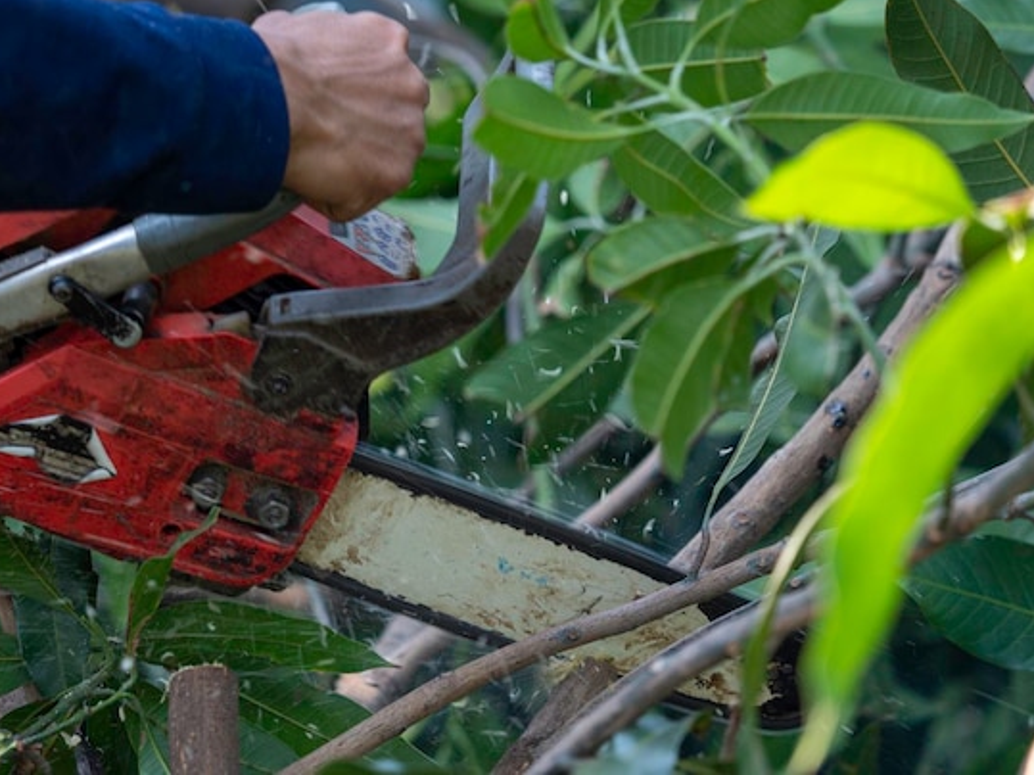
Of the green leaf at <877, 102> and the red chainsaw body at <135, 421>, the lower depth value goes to the green leaf.
